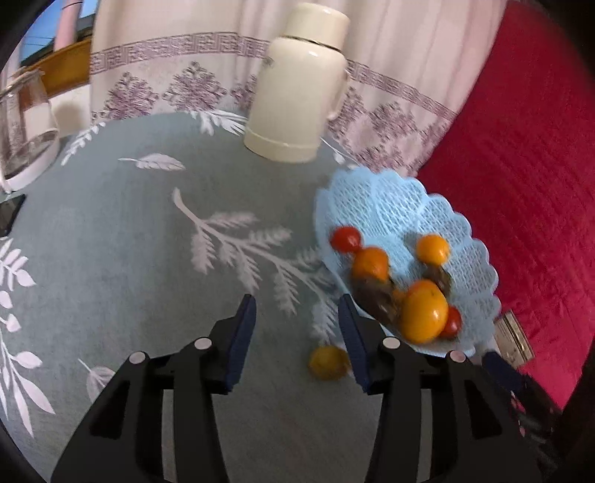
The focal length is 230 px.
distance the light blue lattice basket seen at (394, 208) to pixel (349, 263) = 12 cm.
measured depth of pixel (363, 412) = 12 cm.
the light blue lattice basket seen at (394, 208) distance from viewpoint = 26 cm.
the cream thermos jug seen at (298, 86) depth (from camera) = 25 cm.
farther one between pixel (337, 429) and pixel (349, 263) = Pixel (349, 263).
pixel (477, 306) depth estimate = 17 cm.
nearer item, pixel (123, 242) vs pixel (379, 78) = Pixel (123, 242).
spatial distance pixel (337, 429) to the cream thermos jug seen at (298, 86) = 36 cm.
